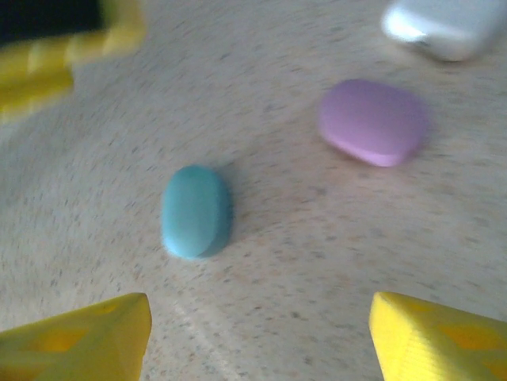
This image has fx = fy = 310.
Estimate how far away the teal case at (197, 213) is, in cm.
19.3
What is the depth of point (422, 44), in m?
0.18
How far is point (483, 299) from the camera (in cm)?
15.0
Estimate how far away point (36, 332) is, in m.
0.07
